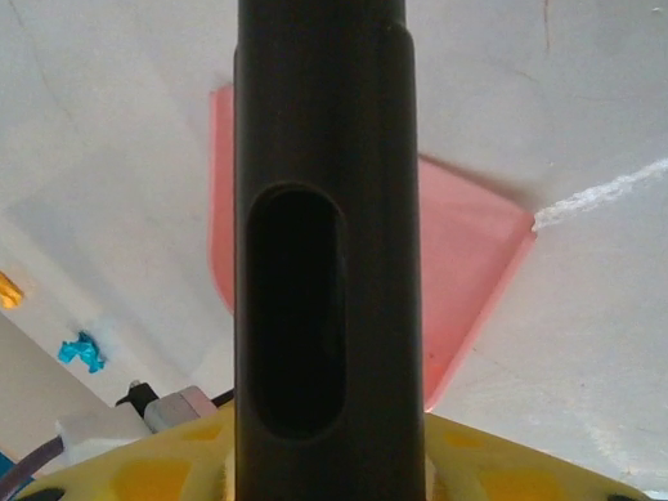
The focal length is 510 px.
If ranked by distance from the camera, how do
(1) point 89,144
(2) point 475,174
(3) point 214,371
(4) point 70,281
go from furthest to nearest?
(4) point 70,281
(3) point 214,371
(1) point 89,144
(2) point 475,174

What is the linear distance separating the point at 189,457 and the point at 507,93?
14.1 cm

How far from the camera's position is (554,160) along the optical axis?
0.168 metres

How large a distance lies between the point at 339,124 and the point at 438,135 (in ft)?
0.433

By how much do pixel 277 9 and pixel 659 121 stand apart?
0.131 meters

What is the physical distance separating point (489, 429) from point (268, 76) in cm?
27.7

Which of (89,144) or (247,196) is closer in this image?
(247,196)

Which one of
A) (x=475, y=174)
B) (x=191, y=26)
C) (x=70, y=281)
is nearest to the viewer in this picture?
(x=475, y=174)

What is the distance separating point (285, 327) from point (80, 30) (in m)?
0.243

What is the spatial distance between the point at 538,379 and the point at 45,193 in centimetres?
36.4

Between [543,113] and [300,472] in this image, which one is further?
[543,113]

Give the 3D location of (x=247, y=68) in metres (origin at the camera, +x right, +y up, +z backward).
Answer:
(-0.011, 0.023, -0.063)

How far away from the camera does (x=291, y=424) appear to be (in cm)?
6.2

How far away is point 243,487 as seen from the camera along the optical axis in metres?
0.064

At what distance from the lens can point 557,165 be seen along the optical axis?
16.8 centimetres

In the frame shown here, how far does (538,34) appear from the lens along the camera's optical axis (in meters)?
0.146

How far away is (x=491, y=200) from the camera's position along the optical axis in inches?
7.49

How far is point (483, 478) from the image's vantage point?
0.230ft

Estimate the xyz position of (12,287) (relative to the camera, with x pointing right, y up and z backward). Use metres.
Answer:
(-0.377, -0.044, -0.583)

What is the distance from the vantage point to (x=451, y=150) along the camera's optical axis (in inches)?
7.26

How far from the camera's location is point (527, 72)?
6.07 inches

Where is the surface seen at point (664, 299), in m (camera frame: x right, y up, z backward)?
(0.118, -0.017, -0.180)

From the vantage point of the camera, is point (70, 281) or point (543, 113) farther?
point (70, 281)
